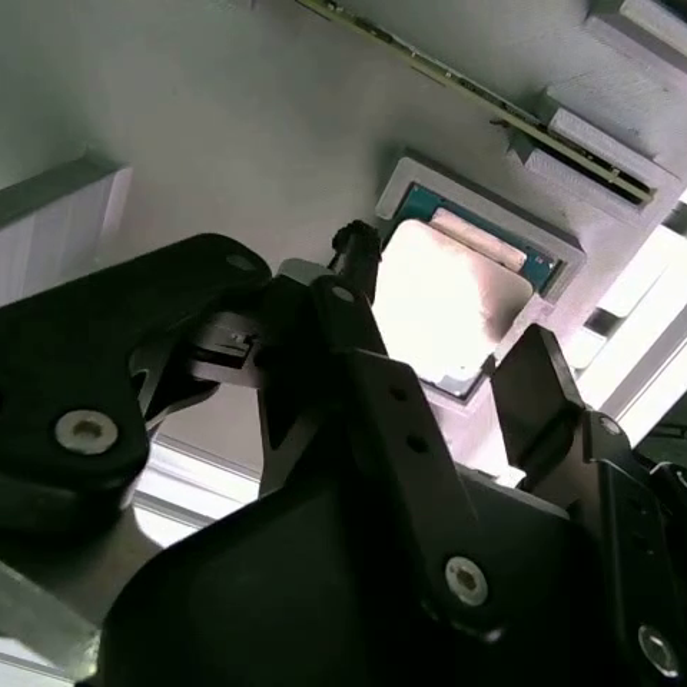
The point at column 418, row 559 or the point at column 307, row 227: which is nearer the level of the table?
the point at column 307, row 227
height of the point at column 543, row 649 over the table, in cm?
approximately 12.3 centimetres
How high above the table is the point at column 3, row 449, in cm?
approximately 11.8 centimetres
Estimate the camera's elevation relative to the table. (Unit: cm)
approximately 16.3 centimetres
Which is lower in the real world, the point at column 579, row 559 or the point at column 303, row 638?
the point at column 579, row 559
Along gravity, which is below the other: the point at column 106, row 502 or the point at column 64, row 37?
the point at column 64, row 37
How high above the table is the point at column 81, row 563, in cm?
approximately 12.3 centimetres
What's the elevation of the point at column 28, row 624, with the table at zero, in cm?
approximately 12.8 centimetres
